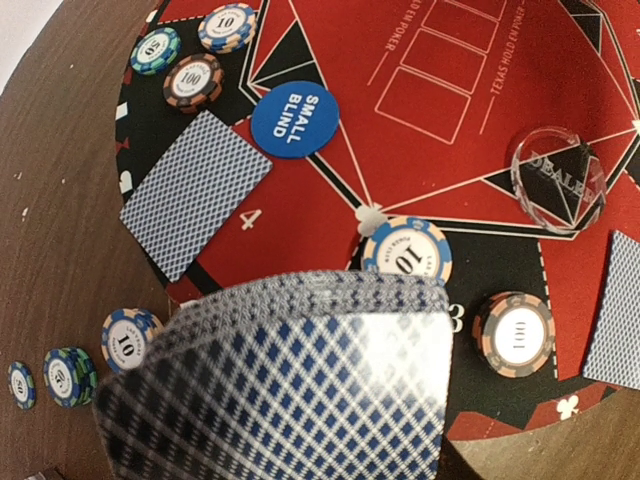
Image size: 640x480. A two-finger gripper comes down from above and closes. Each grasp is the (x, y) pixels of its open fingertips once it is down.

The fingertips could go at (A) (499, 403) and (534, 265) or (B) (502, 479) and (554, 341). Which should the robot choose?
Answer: A

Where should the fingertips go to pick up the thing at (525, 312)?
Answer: [[491, 392], [525, 273]]

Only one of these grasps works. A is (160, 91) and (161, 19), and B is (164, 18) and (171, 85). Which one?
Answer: A

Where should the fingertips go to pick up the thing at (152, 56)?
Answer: [[126, 83], [192, 25]]

